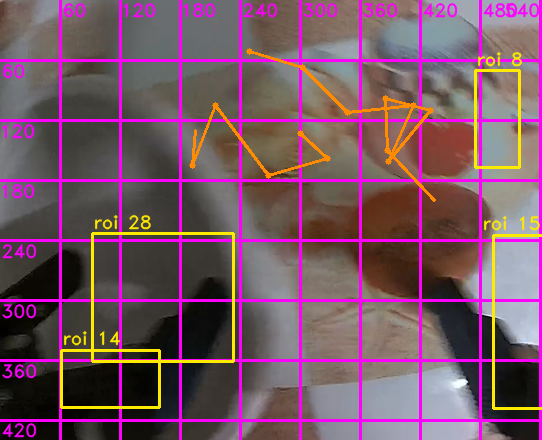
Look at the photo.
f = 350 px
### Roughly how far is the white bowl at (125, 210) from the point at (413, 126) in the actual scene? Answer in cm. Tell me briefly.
~11.5 centimeters

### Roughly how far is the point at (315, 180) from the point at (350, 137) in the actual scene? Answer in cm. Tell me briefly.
It comes to 1.9 centimeters.

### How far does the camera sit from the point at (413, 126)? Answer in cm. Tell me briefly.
About 11.1 centimeters.

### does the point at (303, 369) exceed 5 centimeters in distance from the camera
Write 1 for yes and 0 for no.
1

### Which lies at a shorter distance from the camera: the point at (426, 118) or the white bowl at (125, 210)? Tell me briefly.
The point at (426, 118), I think.

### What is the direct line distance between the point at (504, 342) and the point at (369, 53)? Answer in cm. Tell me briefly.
I'd say 10.3 centimeters.

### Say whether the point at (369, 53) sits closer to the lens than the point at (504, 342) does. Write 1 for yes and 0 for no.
0

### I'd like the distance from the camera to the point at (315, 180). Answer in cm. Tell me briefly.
Around 12.2 centimeters.

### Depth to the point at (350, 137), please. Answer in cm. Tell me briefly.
The camera is 11.7 centimeters from the point at (350, 137).

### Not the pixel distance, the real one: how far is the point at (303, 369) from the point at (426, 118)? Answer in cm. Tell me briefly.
Somewhere around 10.5 centimeters.

